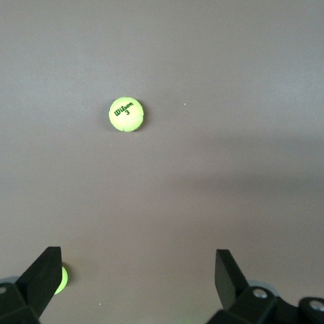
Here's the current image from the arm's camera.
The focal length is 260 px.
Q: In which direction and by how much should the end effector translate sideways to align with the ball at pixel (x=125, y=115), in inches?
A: Left 1.9 in
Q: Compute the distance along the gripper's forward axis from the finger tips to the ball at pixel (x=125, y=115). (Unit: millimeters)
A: Approximately 346 mm
